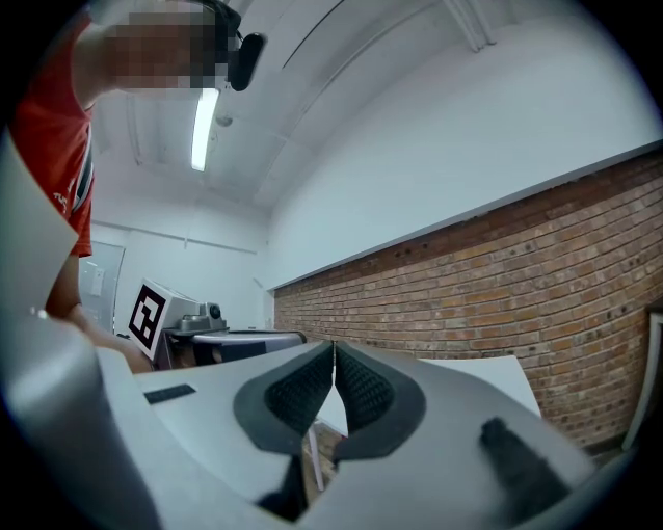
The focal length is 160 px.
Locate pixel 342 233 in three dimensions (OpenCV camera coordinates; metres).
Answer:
(0.092, -0.269, 1.311)

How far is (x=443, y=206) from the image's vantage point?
2.308ft

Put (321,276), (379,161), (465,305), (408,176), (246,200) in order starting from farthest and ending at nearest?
(246,200) > (321,276) > (379,161) > (408,176) > (465,305)

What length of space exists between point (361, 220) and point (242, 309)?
2439 millimetres

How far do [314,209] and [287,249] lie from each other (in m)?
0.754

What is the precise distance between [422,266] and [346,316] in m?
0.751

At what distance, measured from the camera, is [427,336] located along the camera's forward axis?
78.4cm

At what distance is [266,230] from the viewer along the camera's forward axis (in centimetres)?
313.9

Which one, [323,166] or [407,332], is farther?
[323,166]

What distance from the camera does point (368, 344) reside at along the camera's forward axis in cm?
109.2

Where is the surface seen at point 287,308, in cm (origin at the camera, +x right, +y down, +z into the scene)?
(-66.3, 64.8, 227.1)

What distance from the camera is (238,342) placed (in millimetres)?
115

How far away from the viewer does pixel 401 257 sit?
1012 millimetres

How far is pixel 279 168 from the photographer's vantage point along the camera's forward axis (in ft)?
7.604

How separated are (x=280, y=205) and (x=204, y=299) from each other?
85.25 inches

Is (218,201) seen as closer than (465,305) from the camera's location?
No

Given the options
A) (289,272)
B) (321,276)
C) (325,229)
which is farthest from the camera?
(289,272)

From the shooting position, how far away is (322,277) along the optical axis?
5.513ft

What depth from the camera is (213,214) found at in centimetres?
250.1

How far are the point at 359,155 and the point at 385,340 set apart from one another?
5.221 feet

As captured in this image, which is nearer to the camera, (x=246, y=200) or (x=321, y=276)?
(x=321, y=276)

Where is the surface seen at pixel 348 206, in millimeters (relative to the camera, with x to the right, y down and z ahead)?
(147, -507, 1303)

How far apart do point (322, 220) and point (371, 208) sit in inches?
24.46
